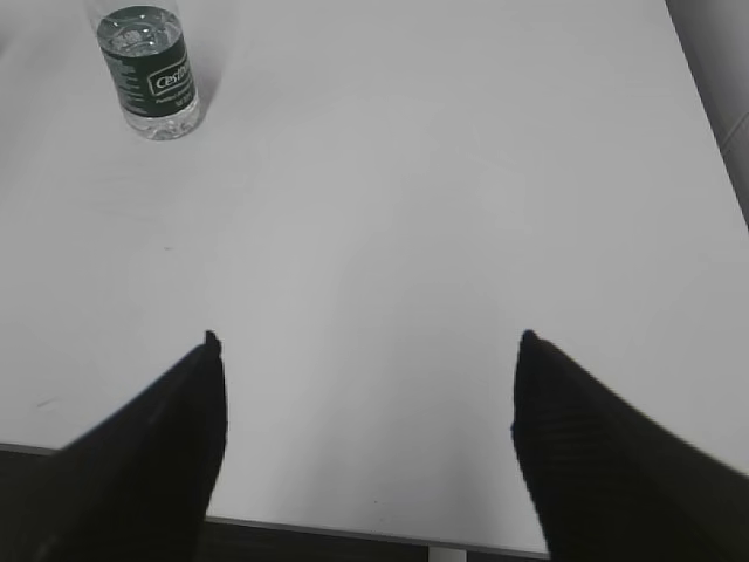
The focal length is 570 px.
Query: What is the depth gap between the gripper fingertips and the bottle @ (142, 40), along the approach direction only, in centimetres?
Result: 32.0 centimetres
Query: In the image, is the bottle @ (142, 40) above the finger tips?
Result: yes
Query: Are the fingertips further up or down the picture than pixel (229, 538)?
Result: up
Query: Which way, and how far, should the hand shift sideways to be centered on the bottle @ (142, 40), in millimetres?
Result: left by 148 millimetres
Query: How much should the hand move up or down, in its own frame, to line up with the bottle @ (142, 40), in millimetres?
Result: up by 46 millimetres
